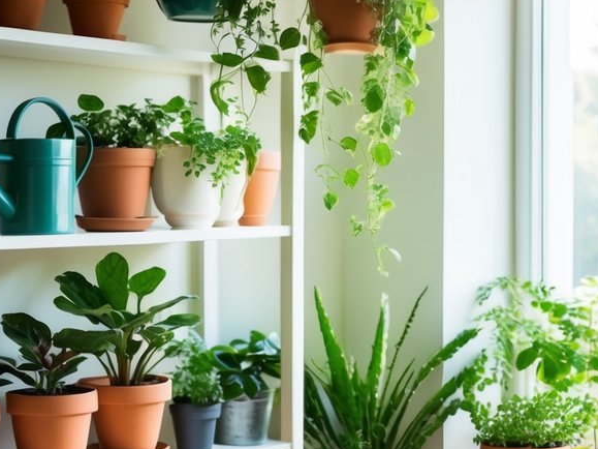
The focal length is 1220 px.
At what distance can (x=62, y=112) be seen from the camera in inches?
91.5

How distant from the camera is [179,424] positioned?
2616mm

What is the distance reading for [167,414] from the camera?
2.94 meters

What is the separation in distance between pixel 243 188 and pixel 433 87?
0.73 meters

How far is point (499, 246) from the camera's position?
327 cm

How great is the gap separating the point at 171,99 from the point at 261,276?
0.65 meters

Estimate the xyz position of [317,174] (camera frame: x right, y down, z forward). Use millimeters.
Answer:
(47, -125, 3030)

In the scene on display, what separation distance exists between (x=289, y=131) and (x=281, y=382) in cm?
56

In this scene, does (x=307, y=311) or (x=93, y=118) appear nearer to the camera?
(x=93, y=118)

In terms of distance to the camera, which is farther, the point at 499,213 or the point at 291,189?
the point at 499,213

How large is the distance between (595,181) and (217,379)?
120 cm

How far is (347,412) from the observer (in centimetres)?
296

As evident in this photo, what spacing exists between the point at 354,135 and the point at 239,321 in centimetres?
60

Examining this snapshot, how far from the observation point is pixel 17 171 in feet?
7.37

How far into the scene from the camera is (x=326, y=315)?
121 inches

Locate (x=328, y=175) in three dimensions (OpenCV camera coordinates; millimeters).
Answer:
(79, -129, 3206)

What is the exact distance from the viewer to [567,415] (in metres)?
2.94

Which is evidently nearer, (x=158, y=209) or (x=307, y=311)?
(x=158, y=209)

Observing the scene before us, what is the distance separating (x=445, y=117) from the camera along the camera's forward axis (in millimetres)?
3076

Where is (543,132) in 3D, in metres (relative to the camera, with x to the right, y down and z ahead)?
(0.67, -0.25, 3.28)

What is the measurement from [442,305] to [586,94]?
701 mm
